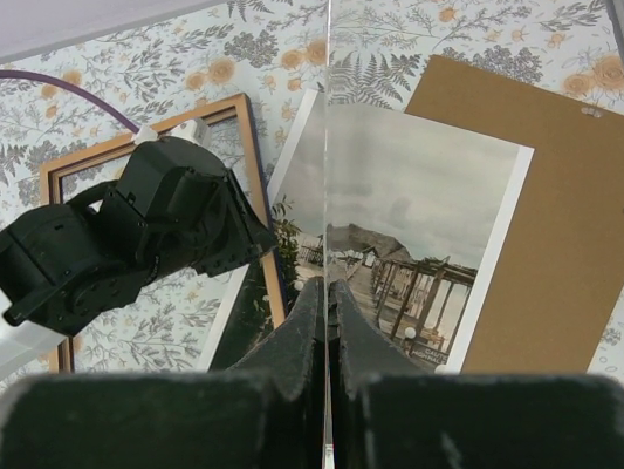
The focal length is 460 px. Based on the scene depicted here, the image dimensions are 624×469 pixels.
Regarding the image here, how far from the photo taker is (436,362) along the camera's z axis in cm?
50.6

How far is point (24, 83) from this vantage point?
764 mm

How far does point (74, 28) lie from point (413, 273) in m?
0.653

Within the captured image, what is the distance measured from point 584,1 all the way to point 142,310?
68.7 cm

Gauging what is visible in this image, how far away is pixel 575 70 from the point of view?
1.745 ft

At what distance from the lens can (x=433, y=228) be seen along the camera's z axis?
53.7 cm

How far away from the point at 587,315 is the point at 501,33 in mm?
358

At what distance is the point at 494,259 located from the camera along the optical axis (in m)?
0.512

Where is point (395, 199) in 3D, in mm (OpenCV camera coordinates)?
(102, -42, 557)

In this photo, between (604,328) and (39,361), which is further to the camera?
(39,361)

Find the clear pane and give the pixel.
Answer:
(333,93)

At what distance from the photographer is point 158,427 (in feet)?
0.106

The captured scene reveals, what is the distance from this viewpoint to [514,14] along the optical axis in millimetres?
567

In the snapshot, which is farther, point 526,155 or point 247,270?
point 247,270

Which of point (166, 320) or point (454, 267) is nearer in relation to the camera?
point (454, 267)

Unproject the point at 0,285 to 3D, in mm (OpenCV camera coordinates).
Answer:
(-201, 33, 303)

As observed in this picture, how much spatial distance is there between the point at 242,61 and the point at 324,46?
121 millimetres

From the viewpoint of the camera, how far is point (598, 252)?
0.484 m
